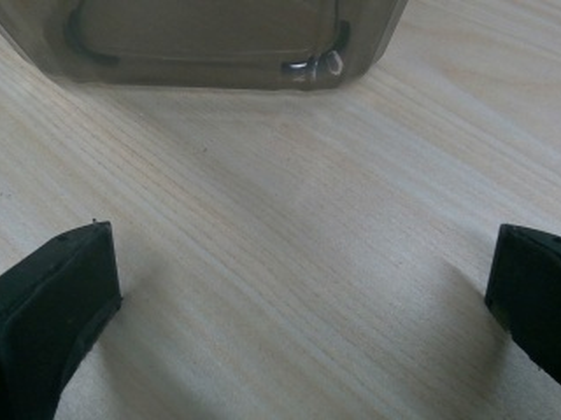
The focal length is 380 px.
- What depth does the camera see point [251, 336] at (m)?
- 0.094 metres
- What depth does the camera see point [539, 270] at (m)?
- 0.072 metres
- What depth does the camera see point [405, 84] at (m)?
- 0.133 metres
